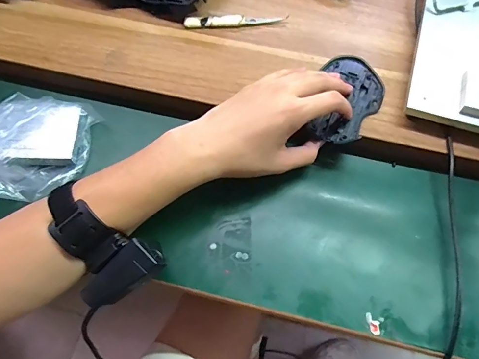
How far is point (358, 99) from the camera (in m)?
0.38
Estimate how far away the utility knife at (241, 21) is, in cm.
42.8
